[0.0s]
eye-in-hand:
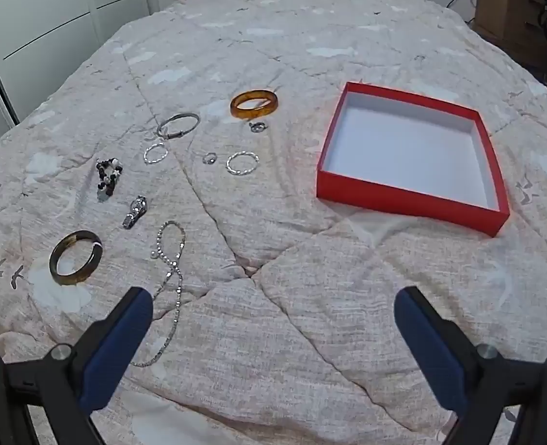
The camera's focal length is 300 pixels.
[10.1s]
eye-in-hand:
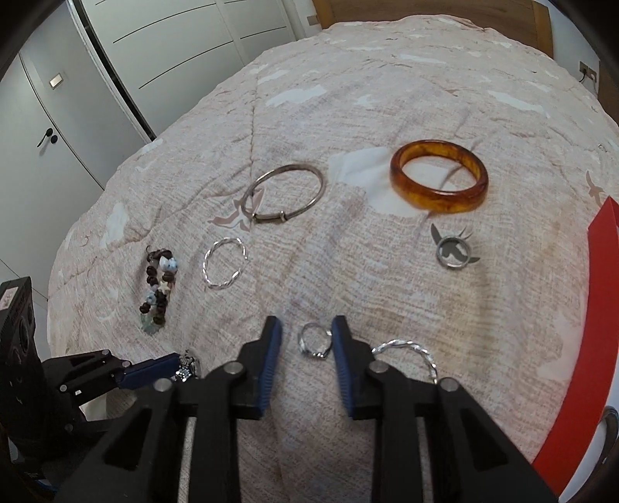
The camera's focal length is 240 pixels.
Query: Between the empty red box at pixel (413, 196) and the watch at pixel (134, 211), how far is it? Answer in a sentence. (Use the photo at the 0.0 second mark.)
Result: The distance of the watch at pixel (134, 211) from the empty red box at pixel (413, 196) is about 30.4 cm.
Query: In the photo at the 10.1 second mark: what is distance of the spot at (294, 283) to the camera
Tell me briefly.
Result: The spot at (294, 283) sits 13.2 cm from the camera.
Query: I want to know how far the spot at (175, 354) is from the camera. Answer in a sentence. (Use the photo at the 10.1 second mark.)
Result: From the lens, the spot at (175, 354) is about 13.7 cm away.
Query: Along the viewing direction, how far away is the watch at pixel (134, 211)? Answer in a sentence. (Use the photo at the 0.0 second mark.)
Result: Measured from the camera, the watch at pixel (134, 211) is 32.8 cm away.
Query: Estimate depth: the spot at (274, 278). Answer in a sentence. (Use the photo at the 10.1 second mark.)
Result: From the look of it, the spot at (274, 278) is 13.9 cm from the camera.
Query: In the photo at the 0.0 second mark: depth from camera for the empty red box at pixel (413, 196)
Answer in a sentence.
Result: The distance from the camera to the empty red box at pixel (413, 196) is 25.1 cm.
